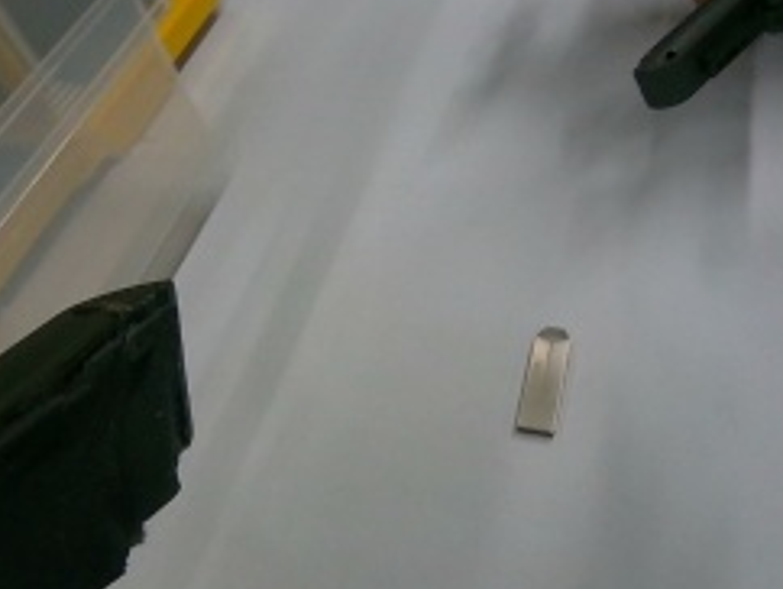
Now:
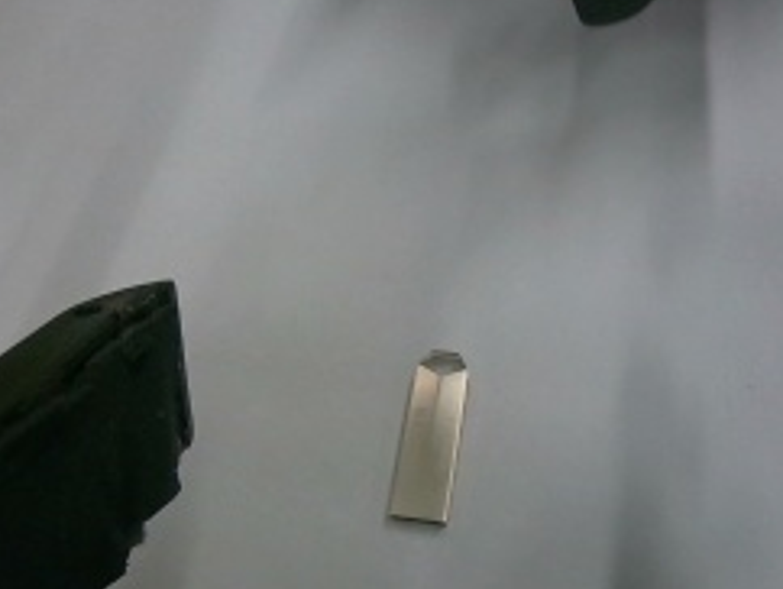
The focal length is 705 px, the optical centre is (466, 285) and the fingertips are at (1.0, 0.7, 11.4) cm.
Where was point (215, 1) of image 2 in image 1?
[395, 93]
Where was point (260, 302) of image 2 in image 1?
[428, 296]
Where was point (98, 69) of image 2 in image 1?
[317, 139]
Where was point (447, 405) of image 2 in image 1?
[556, 360]
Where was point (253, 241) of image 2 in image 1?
[423, 256]
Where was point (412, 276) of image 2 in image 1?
[532, 280]
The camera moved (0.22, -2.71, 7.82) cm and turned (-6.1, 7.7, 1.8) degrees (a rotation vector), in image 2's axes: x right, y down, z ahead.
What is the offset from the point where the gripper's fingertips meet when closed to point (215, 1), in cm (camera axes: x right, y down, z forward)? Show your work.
Match in image 1: (395, 93)
Lens distortion: small
Corrected for the turn = (395, 93) rotated by (6.1, -7.7, -1.8) degrees = (285, 8)
Parallax in x = 285 - 215 = 70 px
Pixels from centre = 285 - 466 = -181 px
Depth = (focal length × move right - pixels from centre × move ahead) / parallax = (705 × 0.22 - (-181) × 7.82) / 70 = (155.1 - (-1415.42)) / 70 = 1570.52 / 70 = 22.4 cm
Right of the camera = (x - centre x) × depth / focal length = (215 - 466) × 22.4 / 705 = -8.0 cm
Down from the camera = (y - centre y) × depth / focal length = (1 - 285) × 22.4 / 705 = -9.0 cm
Offset = (right, down, depth) - fingertips = (-8.0, -9.0, 22.4) - (1.0, 0.7, 11.4) = (-9.0, -9.7, 11.0) cm
Would the fingertips close on that exact spot? no
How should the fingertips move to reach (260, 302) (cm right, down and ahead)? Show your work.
Match in image 1: (428, 296)
Lens distortion: small
Corrected for the turn = (428, 296) rotated by (6.1, -7.7, -1.8) degrees = (330, 223)
Parallax in y = 223 - 302 = -79 px
Pixels from centre = 223 - 285 = -62 px
Depth = (focal length × move down - pixels from centre × move ahead) / parallax = (705 × (-2.71) - (-62) × 7.82) / (-79) = (-1910.55 - (-484.84)) / (-79) = -1425.71 / (-79) = 18.0 cm
Right of the camera = (x - centre x) × depth / focal length = (260 - 466) × 18.0 / 705 = -5.3 cm
Down from the camera = (y - centre y) × depth / focal length = (302 - 285) × 18.0 / 705 = 0.4 cm
Offset = (right, down, depth) - fingertips = (-5.3, 0.4, 18.0) - (1.0, 0.7, 11.4) = (-6.3, -0.3, 6.6) cm
Would the fingertips close on that exact spot? no
